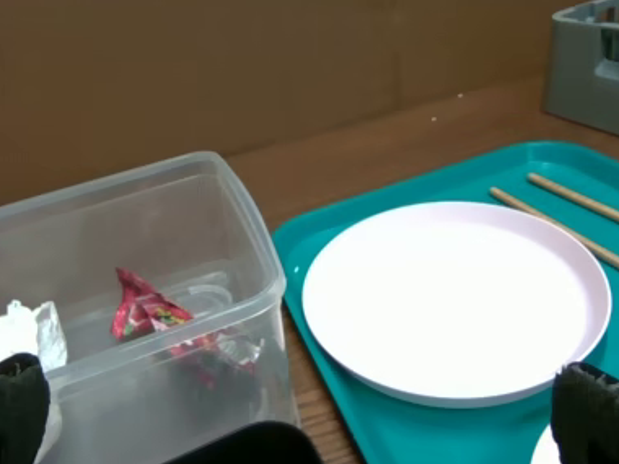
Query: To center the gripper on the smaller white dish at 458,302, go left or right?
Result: right
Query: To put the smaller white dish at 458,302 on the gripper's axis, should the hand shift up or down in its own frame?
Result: down
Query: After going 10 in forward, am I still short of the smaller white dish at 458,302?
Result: no
